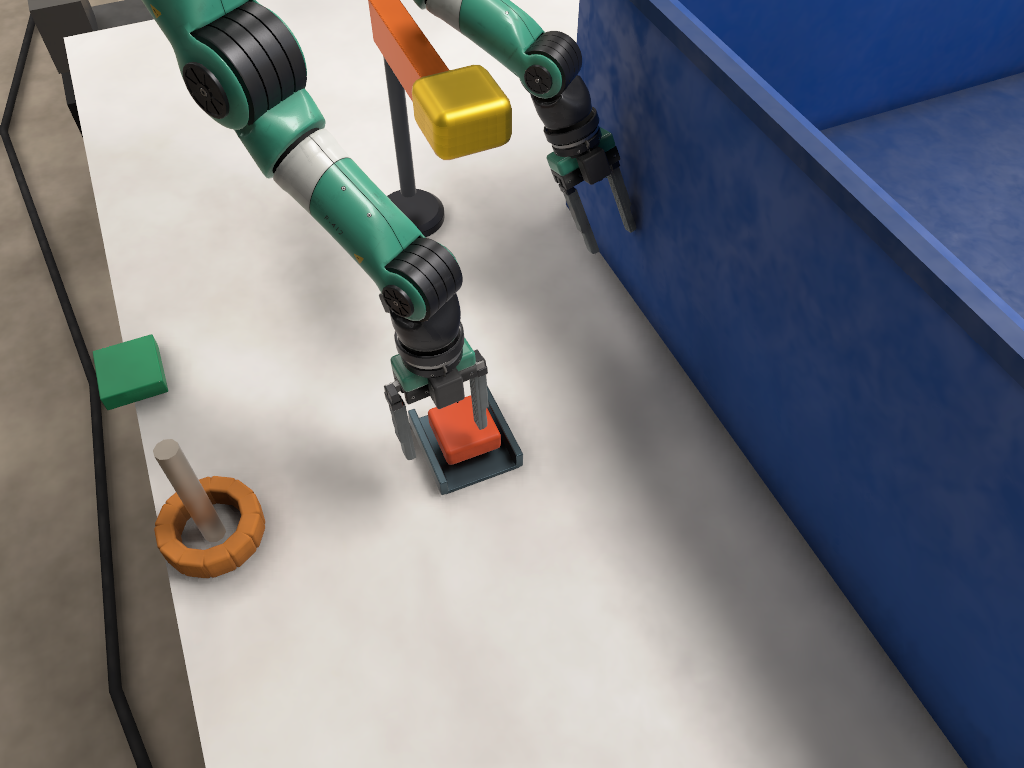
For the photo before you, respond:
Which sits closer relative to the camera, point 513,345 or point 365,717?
point 365,717

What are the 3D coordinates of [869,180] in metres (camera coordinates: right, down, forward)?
(0.318, -0.181, 0.746)

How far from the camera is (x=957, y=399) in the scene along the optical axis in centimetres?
69.4

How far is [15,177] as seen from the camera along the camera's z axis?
2.621 meters

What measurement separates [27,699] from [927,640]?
1.624m

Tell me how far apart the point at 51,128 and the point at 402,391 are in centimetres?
251.0

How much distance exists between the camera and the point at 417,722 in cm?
86.5

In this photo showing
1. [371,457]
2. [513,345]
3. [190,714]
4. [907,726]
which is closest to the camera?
[907,726]

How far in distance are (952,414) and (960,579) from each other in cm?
16.6

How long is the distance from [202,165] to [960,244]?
122.2 cm

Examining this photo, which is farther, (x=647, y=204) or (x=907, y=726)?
(x=647, y=204)

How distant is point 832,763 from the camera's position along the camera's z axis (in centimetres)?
84.2

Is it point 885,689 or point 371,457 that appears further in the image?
point 371,457

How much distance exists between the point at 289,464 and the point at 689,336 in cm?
54.2

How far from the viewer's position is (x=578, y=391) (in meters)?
1.129

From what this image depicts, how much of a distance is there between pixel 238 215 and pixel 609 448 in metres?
0.718

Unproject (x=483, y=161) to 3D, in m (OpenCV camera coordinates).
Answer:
(-0.049, -0.380, 1.431)

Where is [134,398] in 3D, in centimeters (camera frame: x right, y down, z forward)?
(-49.9, 1.9, 110.9)

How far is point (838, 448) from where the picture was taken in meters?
0.872

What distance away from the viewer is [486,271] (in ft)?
4.162

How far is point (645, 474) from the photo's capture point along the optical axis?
41.30 inches

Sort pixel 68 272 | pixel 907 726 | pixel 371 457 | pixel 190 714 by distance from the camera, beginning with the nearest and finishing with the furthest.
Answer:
pixel 907 726, pixel 371 457, pixel 190 714, pixel 68 272

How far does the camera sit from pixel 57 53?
7.014ft
